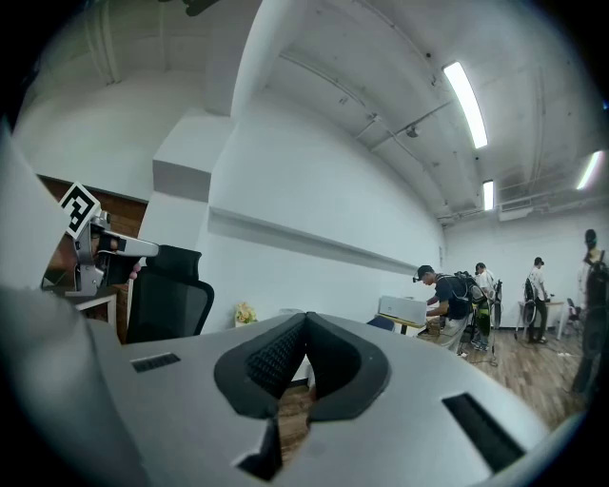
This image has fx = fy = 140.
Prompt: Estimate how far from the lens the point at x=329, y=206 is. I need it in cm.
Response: About 130.2 cm

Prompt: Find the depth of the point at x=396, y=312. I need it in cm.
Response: About 147.2 cm

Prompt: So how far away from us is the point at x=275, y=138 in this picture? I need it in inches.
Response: About 44.6 in

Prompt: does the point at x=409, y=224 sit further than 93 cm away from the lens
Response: Yes

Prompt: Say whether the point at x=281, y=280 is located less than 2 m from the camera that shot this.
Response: Yes

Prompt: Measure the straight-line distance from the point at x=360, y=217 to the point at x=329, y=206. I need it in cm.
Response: About 41.2 cm

